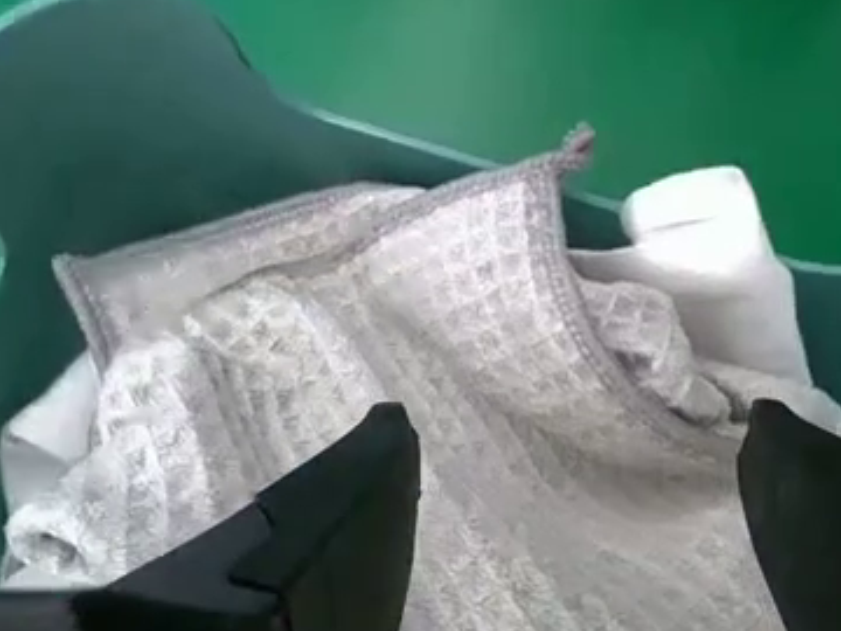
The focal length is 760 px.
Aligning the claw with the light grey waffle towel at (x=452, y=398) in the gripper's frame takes 2cm left and 2cm down.
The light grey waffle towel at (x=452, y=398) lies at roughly 17cm from the camera.
